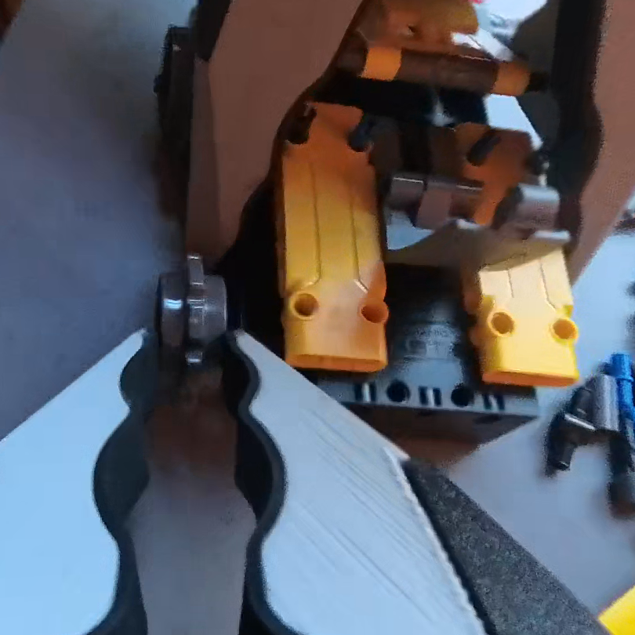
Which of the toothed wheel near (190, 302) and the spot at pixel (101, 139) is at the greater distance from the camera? spot at pixel (101, 139)
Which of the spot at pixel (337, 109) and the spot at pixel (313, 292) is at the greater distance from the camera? spot at pixel (337, 109)
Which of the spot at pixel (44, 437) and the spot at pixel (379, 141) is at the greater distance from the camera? spot at pixel (379, 141)
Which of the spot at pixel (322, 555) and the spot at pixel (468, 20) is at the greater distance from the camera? spot at pixel (468, 20)
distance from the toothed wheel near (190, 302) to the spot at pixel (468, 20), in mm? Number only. 105
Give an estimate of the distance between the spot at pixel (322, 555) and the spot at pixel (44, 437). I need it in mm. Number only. 48
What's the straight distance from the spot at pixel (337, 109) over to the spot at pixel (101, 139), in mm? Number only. 77
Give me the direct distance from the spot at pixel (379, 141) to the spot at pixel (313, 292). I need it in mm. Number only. 49
